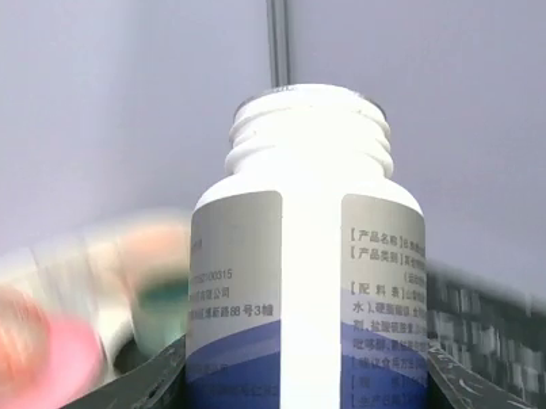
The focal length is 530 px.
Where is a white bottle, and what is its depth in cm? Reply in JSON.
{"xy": [308, 323], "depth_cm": 8.8}
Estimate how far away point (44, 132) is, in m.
0.655
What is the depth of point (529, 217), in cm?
75.1
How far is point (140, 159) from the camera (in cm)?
77.8
